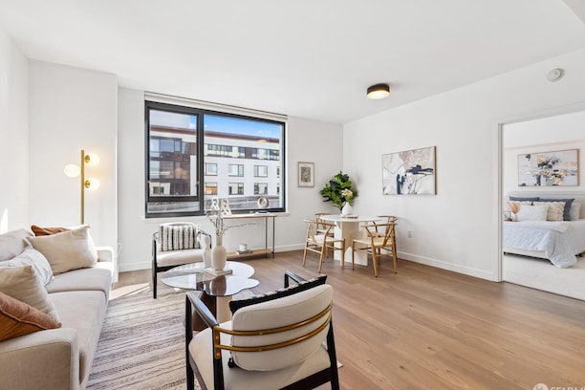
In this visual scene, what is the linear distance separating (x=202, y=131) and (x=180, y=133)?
36 cm

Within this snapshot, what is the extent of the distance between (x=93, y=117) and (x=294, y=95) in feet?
9.12

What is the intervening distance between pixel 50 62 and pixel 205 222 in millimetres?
2851

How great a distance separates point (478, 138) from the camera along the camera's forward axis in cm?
379

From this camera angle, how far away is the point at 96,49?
9.62ft

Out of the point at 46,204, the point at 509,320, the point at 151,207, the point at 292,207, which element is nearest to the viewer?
the point at 509,320

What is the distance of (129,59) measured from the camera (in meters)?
3.16

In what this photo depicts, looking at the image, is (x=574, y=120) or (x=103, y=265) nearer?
(x=103, y=265)

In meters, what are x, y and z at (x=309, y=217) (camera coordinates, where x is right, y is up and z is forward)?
(0.35, -0.48, 5.82)

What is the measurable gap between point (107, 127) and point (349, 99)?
3561 millimetres

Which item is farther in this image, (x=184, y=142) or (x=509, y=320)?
(x=184, y=142)

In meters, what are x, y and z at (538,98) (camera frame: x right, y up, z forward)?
(2.88, 1.13, 3.22)

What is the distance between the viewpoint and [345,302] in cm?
294

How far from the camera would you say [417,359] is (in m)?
1.93

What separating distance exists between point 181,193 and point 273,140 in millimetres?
2099

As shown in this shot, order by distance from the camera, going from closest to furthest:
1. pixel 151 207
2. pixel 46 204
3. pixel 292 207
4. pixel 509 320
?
pixel 509 320 → pixel 46 204 → pixel 151 207 → pixel 292 207

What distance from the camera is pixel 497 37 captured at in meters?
2.68

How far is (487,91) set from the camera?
366cm

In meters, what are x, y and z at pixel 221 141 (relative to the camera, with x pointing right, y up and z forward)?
(-1.29, 0.96, 4.94)

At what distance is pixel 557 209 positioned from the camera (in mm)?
5234

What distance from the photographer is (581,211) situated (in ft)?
18.0

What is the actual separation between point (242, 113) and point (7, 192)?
338cm

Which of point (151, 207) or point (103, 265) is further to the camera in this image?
point (151, 207)
